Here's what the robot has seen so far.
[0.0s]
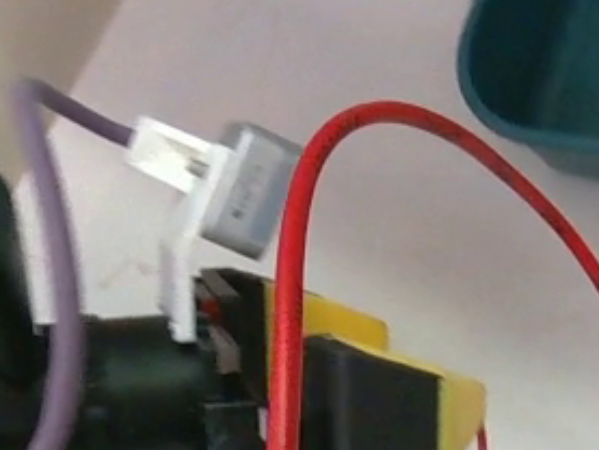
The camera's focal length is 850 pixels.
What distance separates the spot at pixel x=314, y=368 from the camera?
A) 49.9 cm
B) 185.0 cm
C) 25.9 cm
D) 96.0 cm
C) 25.9 cm
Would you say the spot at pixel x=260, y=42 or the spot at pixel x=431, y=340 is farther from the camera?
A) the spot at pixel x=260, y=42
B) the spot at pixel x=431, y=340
A) the spot at pixel x=260, y=42
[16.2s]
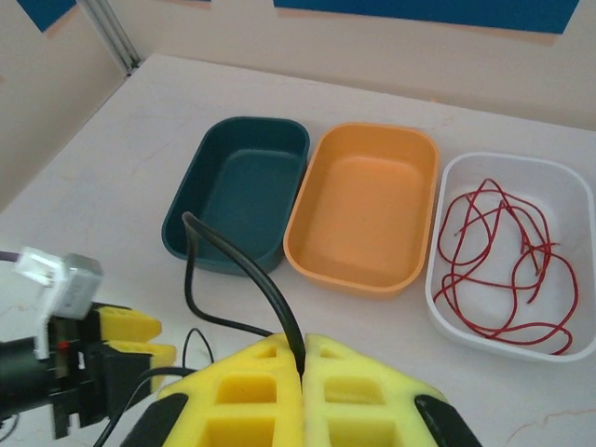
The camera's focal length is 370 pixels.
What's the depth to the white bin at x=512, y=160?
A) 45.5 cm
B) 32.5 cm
A) 45.5 cm
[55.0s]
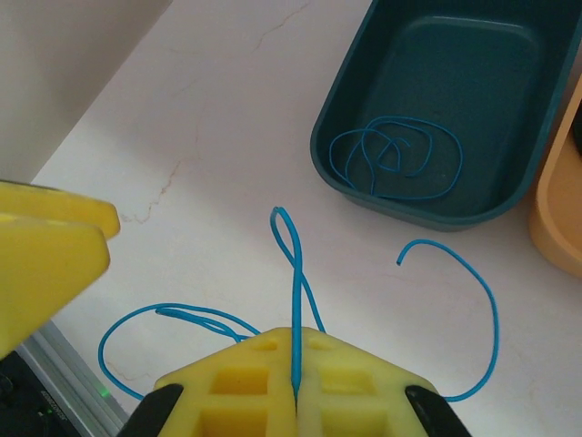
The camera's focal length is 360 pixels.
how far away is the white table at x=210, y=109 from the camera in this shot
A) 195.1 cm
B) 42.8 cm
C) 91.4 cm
B) 42.8 cm
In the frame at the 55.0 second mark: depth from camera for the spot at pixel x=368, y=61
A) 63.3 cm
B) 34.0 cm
B) 34.0 cm
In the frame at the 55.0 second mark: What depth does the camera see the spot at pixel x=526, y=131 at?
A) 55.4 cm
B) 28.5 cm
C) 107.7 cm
B) 28.5 cm
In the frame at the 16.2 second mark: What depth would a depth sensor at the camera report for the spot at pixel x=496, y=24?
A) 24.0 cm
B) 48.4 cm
B) 48.4 cm
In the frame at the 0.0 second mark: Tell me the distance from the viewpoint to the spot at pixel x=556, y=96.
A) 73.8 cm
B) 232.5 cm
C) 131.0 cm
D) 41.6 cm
D) 41.6 cm
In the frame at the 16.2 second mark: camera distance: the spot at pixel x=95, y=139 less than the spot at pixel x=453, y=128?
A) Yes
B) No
B) No
